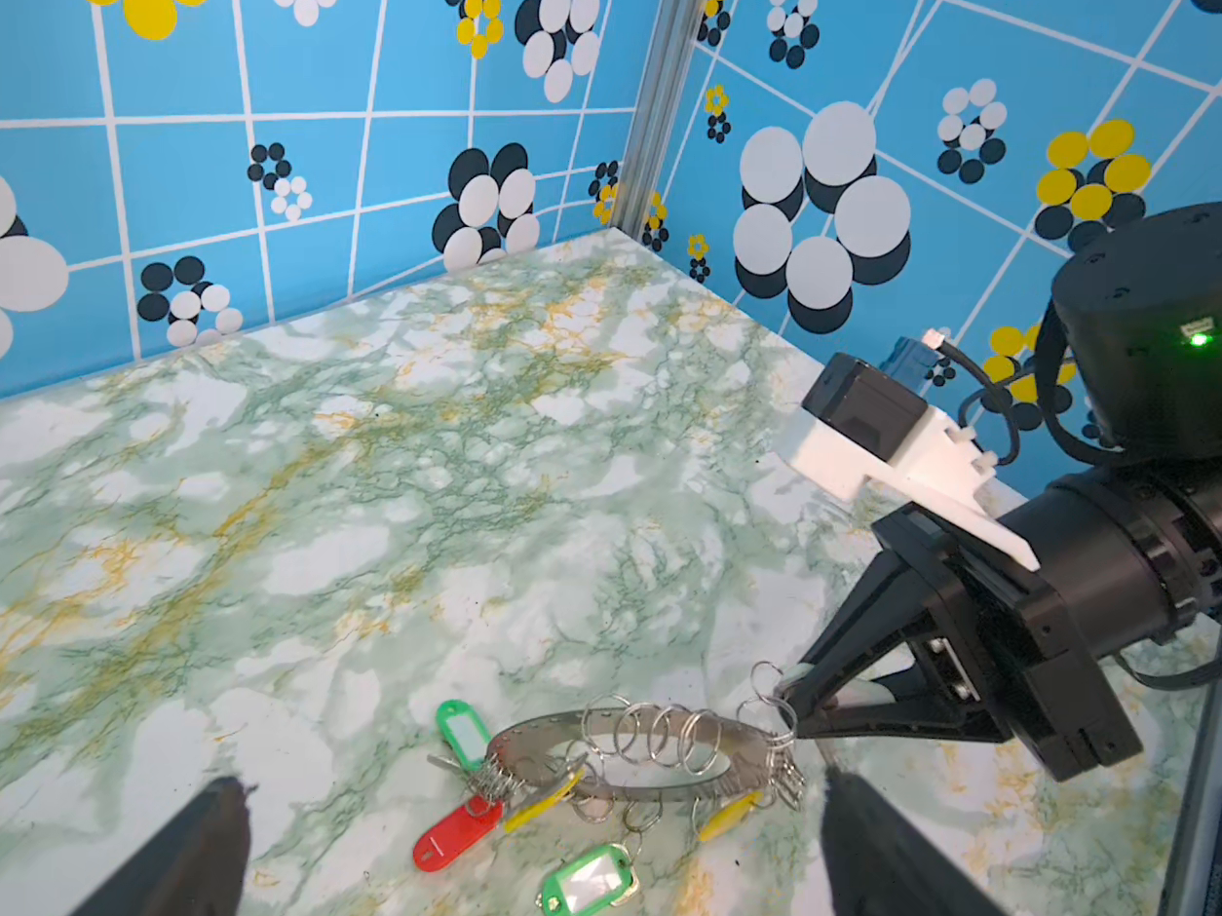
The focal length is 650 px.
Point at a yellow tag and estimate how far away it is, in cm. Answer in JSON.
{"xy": [520, 818], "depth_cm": 32.0}
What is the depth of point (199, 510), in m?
0.446
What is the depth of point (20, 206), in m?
0.457
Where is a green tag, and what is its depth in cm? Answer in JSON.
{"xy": [598, 878], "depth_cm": 32.9}
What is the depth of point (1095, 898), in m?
0.365
